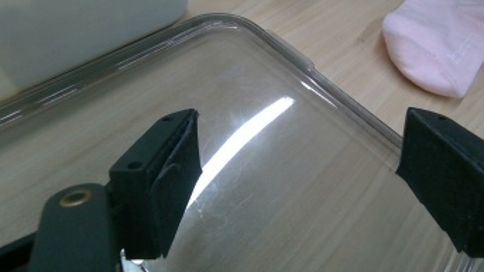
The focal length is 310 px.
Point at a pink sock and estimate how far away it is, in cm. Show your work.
Location: (443, 27)
Edges: (407, 0), (481, 60)
Apparent span = sqrt((481 - 407)**2 + (60 - 0)**2) = 95 px
True span ~ 8.1 cm
Distance = focal length * true span / apparent span = 310 * 8.1 / 95 = 26.4 cm
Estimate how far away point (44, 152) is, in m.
0.136
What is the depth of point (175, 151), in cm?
7.8
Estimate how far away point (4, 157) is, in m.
0.132
